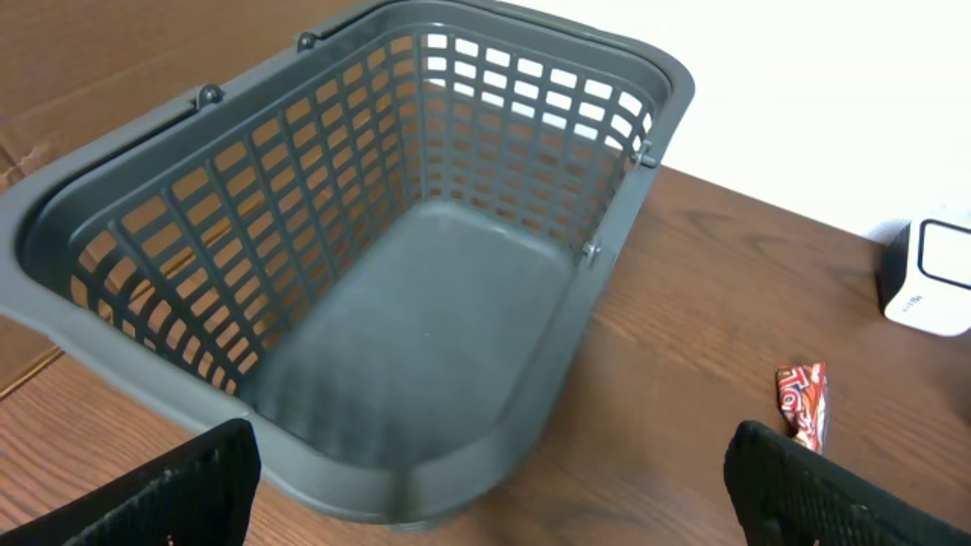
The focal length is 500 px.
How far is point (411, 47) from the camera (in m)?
0.502
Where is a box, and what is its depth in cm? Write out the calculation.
Location: (929, 288)
Endpoints: (925, 217), (925, 331)
Size in the image = 331 − 217 = 114 px
True size ≈ 13.8 cm
Distance = focal length × true size ÷ size in the image = 500 × 13.8 ÷ 114 = 60.5 cm
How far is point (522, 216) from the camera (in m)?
0.607
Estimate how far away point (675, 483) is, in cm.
45.6
